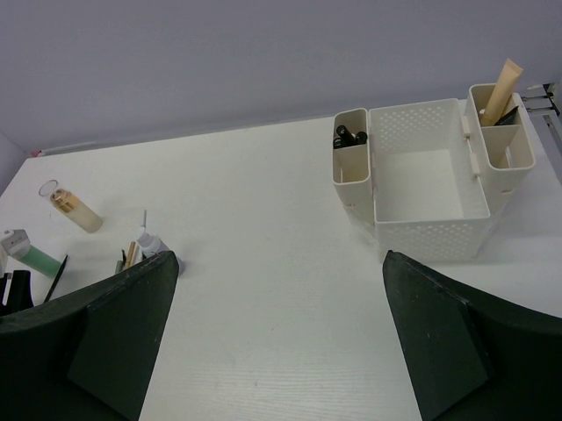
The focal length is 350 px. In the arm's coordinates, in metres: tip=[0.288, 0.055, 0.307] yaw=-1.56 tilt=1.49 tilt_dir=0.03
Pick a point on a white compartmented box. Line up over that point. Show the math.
White compartmented box: at (442, 175)
Spot straight below the gripper: (351, 384)
Offset right in the picture ≈ 0.167 m
Offset up in the picture ≈ 0.276 m
Picture right, in the arm's axes = (cos(yaw), sin(yaw)) = (cos(-1.56), sin(-1.56)) = (0.011, -1.000)
Picture up, in the arm's axes = (-sin(yaw), cos(yaw)) = (1.000, 0.011)
Move = offset right × picture right + offset up × picture up = 0.167 × (0.011, -1.000) + 0.276 × (1.000, 0.011) = (0.278, -0.164) m
Target = tip + move = (0.288, 0.055) + (0.278, -0.164) = (0.566, -0.109) m
Length of the move = √(0.278² + (-0.164)²) = 0.323 m
Lined up to begin with (within 0.02 m)? 0.323 ≥ 0.02, so no
